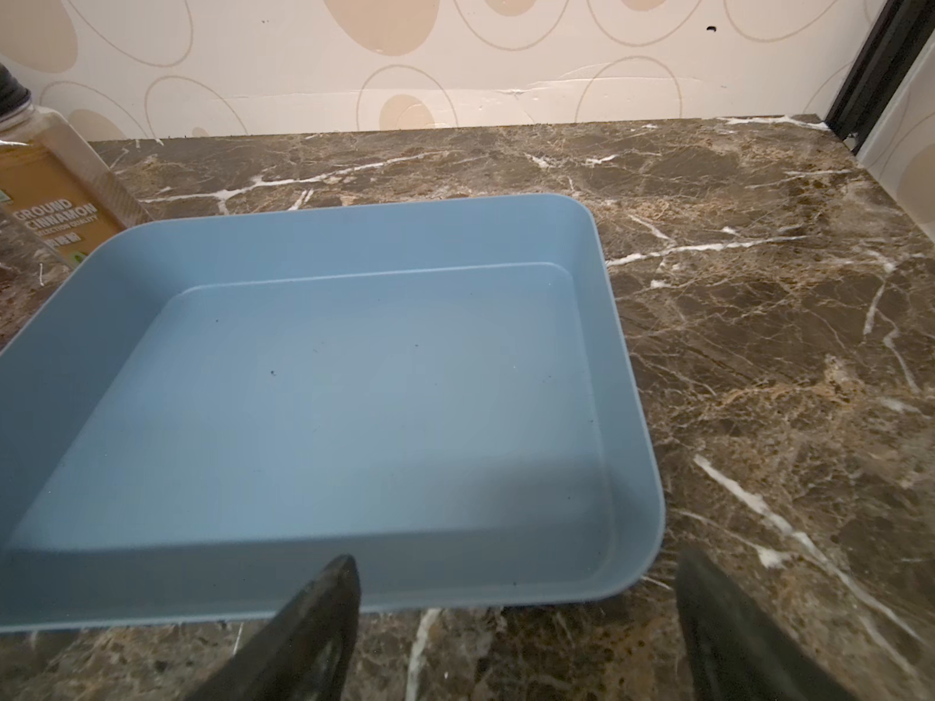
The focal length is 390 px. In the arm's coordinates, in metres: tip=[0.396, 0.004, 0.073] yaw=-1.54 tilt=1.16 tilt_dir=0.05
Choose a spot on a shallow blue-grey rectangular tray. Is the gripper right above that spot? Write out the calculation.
Shallow blue-grey rectangular tray: at (624, 379)
Going straight down, the gripper lands at: (527, 614)
Offset right in the image ≈ 0.040 m
Offset up in the image ≈ 0.067 m
Image right, in the arm's axes = (cos(yaw), sin(yaw)) = (cos(-1.54), sin(-1.54)) = (0.031, -1.000)
Image up, in the arm's axes = (-sin(yaw), cos(yaw)) = (1.000, 0.031)
Move = offset right × image right + offset up × image up = 0.040 × (0.031, -1.000) + 0.067 × (1.000, 0.031) = (0.068, -0.038) m
Target = tip + move = (0.396, 0.004) + (0.068, -0.038) = (0.464, -0.034) m
Distance to move = √(0.068² + (-0.038)²) = 0.078 m
Lined up (within 0.02 m)? 0.078 ≥ 0.02, so no
